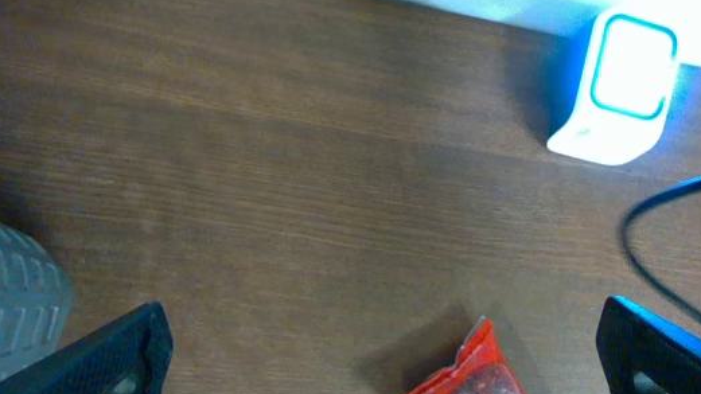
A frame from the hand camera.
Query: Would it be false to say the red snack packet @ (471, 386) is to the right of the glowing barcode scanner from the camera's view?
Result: yes
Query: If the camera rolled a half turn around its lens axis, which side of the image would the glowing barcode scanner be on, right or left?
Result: left
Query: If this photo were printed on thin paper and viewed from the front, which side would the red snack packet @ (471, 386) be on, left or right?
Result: right
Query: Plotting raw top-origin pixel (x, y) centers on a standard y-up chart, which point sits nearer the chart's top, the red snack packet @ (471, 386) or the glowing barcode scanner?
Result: the red snack packet
